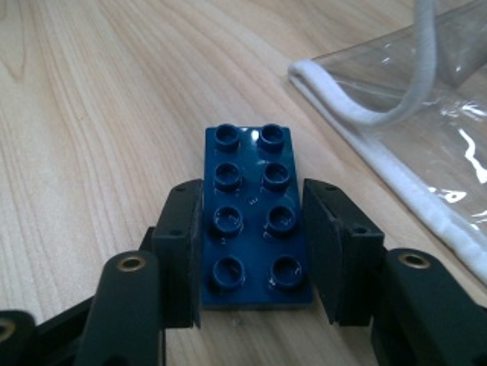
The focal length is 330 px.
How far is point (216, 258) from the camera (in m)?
0.087
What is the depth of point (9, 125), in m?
0.134
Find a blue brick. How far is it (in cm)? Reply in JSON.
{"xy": [253, 214], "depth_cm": 9.3}
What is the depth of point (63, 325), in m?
0.061
